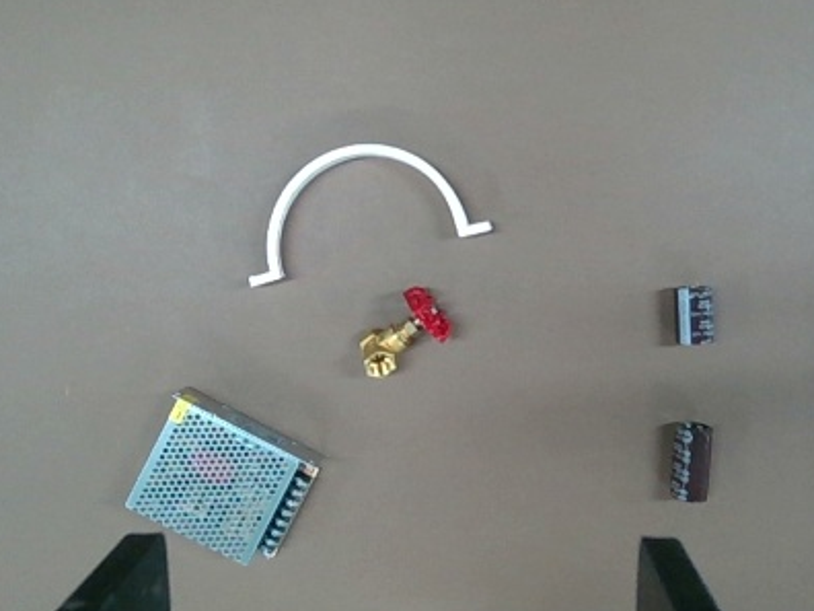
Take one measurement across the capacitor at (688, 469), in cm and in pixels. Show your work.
Physical span ~ 6.5 cm
Opposite edges: (686, 501), (693, 423)
Apparent span = sqrt((693 - 686)**2 + (501 - 423)**2) = 78 px
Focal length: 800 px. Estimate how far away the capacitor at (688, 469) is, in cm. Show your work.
Distance from the camera = focal length * physical span / apparent span = 800 * 6.5 / 78 = 66.7 cm
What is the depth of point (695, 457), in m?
0.651
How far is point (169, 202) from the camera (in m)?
0.658
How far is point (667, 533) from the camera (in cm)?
68.2
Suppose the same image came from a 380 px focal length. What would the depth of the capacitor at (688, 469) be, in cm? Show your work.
Distance from the camera = focal length * physical span / apparent span = 380 * 6.5 / 78 = 31.7 cm
